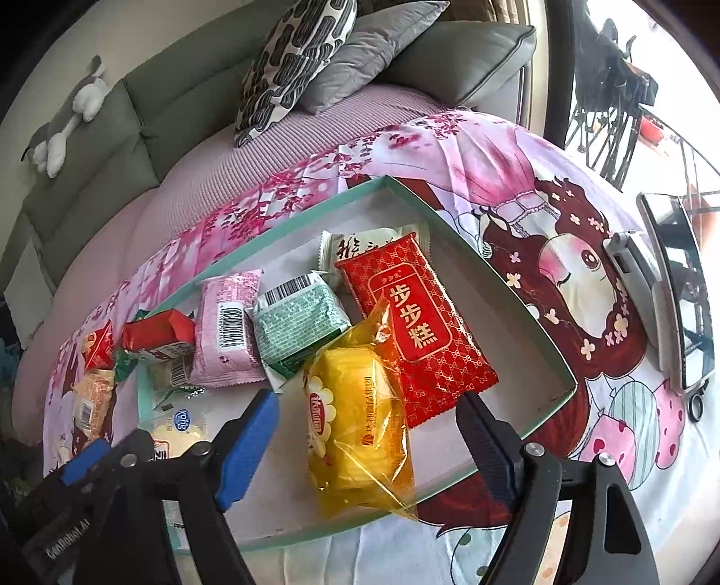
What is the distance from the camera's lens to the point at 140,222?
449 millimetres

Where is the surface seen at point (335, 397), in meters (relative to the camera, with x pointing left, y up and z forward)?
(0.013, -0.036, 0.119)

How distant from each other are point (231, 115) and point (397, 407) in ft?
3.07

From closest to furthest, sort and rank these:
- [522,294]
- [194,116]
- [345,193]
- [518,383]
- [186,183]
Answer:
[518,383] → [522,294] → [345,193] → [186,183] → [194,116]

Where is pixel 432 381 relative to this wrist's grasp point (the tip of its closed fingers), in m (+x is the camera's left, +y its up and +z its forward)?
(-0.037, 0.000, 0.022)

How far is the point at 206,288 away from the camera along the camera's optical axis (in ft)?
0.64

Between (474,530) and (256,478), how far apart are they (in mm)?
140

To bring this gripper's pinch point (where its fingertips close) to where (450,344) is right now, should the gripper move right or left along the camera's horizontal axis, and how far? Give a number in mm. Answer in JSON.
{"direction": "right", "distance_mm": 48}

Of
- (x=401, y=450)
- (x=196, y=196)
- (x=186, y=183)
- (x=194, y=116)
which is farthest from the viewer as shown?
(x=194, y=116)

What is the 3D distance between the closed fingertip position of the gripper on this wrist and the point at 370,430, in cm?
2.0

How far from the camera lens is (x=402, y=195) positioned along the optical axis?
0.730ft

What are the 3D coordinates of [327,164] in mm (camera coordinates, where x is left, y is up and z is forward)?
(49, 198, 318)

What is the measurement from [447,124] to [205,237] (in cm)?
36.9

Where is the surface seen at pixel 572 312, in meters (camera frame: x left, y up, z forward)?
(-0.146, 0.004, 0.155)

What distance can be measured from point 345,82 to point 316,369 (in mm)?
528

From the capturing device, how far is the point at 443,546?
110 millimetres

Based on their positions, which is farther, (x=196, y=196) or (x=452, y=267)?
(x=196, y=196)

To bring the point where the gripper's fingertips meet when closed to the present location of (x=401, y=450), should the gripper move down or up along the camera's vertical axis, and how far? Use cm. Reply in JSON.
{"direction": "down", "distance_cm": 2.5}

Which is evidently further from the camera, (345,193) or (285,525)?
(345,193)

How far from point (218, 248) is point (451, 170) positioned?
275 mm

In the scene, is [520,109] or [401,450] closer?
[401,450]

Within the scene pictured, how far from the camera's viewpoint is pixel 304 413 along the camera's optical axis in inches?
6.63

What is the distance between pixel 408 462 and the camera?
4.61 inches

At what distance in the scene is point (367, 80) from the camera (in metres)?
0.40

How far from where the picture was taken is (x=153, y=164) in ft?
2.08

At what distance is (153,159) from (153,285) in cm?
74.0

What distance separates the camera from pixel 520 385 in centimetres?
14.4
